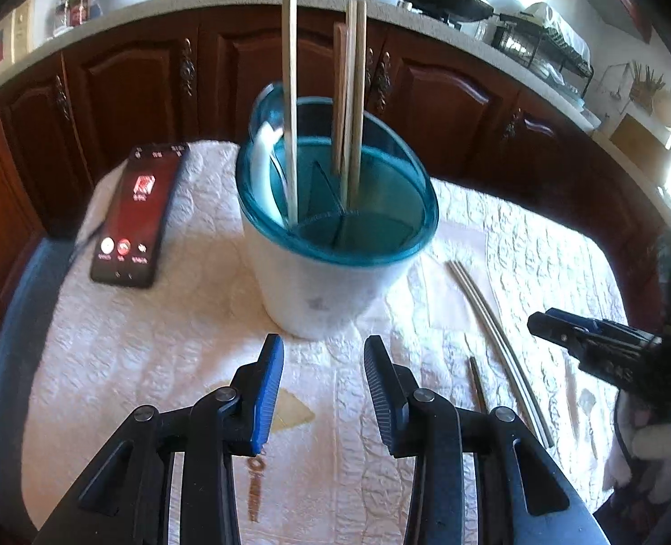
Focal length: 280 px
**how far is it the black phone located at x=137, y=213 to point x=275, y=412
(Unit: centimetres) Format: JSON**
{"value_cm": 22.0}

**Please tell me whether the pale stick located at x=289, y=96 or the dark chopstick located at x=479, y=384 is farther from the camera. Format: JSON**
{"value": "dark chopstick"}

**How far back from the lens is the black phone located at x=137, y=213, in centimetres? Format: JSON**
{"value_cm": 21.4}

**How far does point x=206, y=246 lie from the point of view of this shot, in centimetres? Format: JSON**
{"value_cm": 23.3}

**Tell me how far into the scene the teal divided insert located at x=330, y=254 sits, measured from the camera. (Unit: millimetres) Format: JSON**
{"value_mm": 122}

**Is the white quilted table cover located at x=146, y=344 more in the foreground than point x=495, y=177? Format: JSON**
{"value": true}

